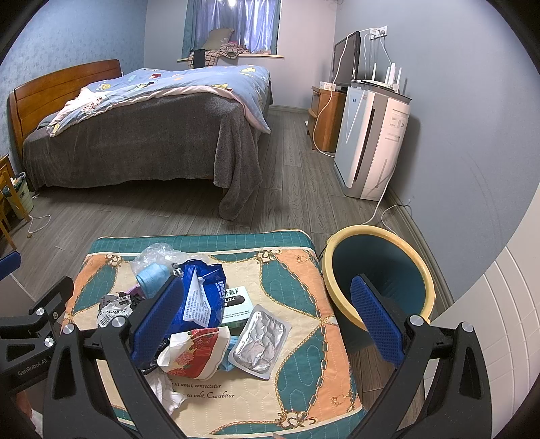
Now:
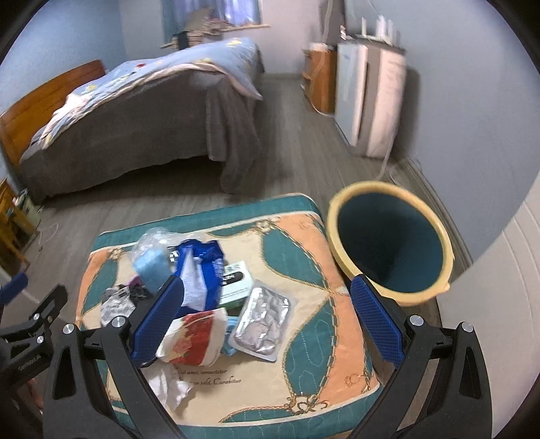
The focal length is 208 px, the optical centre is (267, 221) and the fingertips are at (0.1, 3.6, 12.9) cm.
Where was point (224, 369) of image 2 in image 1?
[219, 384]
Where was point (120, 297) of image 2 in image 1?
[121, 304]
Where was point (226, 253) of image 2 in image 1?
[227, 277]
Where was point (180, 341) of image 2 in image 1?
[184, 353]
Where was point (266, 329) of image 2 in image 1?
[262, 349]
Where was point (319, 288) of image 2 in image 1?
[312, 317]
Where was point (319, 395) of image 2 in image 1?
[308, 412]
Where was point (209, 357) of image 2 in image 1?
[207, 370]
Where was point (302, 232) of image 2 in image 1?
[299, 265]
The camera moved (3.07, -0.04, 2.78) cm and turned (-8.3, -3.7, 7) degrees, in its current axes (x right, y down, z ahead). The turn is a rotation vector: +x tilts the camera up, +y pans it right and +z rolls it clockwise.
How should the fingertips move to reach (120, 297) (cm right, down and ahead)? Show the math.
In image 1: (121, 304)
Lens distortion: too large to triangulate
Depth ≈ 23.3 cm
Right of the camera ≈ -21.5 cm
Down from the camera ≈ 11.1 cm
Offset = (right, down, depth) - fingertips = (-21.5, 11.1, 23.3) - (0.1, 3.6, 12.9) = (-21.6, 7.5, 10.4) cm
Between the fingers? no
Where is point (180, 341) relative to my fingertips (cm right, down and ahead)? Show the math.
In image 1: (184, 353)
Lens distortion: too large to triangulate
Depth ≈ 18.5 cm
Right of the camera ≈ -9.5 cm
Down from the camera ≈ 13.1 cm
Offset = (right, down, depth) - fingertips = (-9.5, 13.1, 18.5) - (0.1, 3.6, 12.9) = (-9.6, 9.5, 5.6) cm
Between the fingers? no
